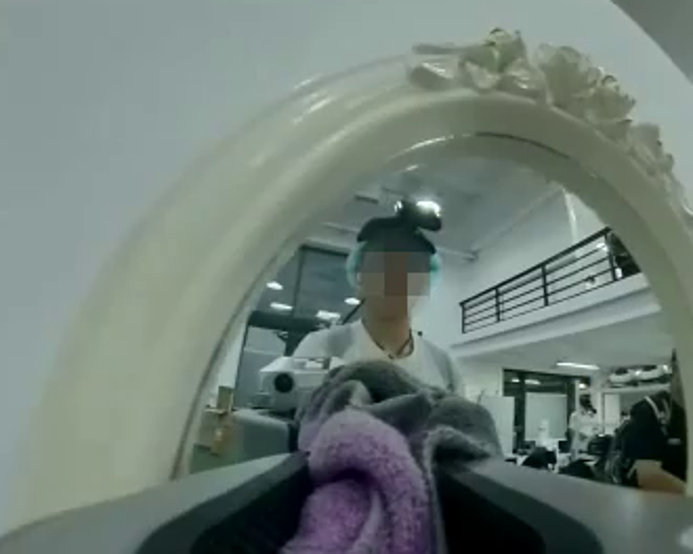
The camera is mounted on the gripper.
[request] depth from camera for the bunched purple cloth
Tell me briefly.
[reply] That's 0.071 metres.
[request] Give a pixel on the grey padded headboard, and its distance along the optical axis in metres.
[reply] I'd need a view that shows the grey padded headboard, and this one doesn't.
